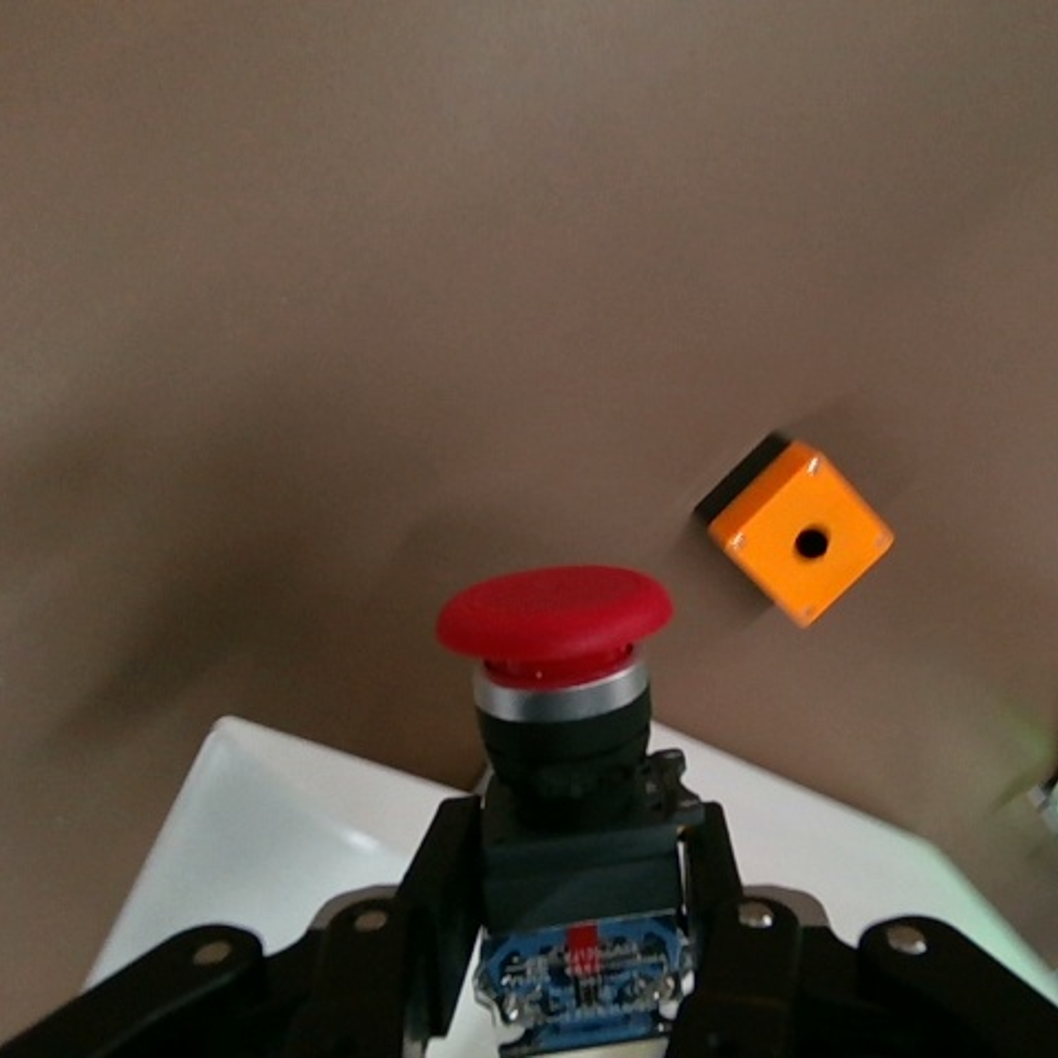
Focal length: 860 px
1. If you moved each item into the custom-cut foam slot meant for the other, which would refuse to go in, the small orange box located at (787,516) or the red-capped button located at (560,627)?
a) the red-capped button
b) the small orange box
b
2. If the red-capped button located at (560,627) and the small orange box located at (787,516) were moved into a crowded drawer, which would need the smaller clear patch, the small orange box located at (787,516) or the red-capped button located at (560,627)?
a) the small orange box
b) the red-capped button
b
